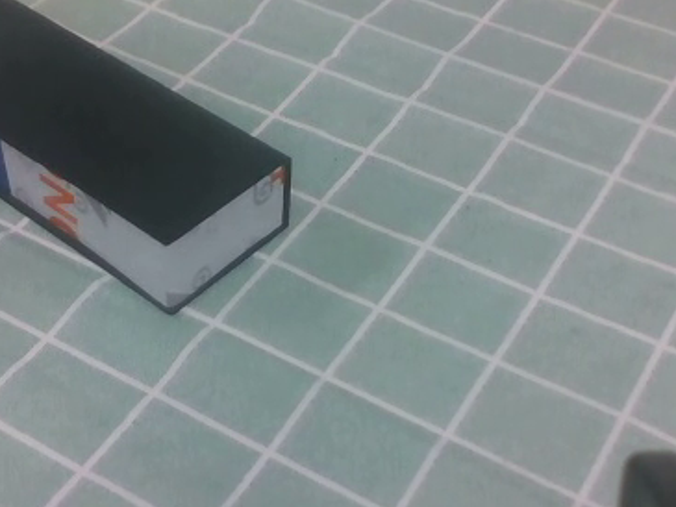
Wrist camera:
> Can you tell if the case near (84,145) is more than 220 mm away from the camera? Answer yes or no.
Yes.
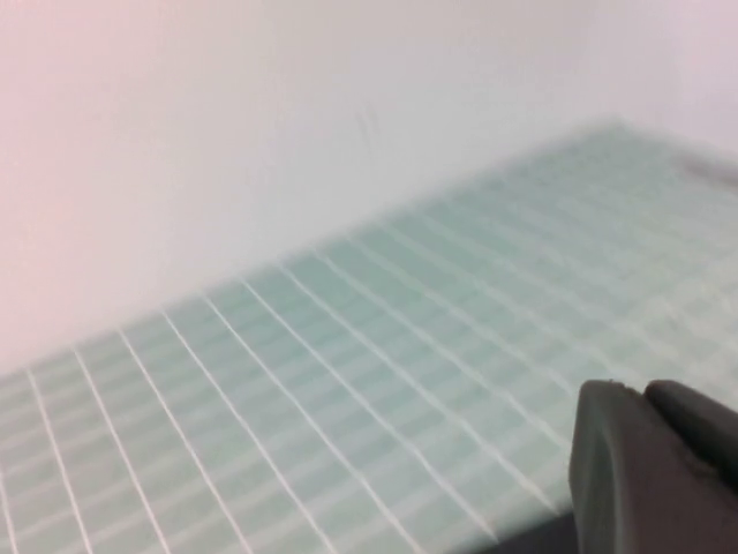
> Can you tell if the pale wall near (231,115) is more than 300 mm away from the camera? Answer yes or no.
Yes.
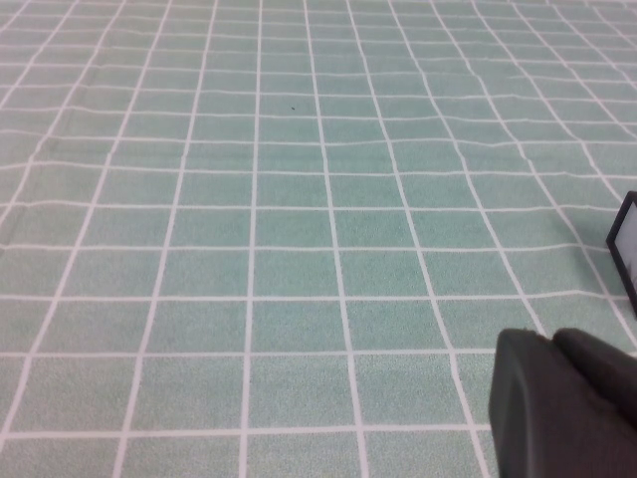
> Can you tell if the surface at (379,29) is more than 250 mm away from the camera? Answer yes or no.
Yes.
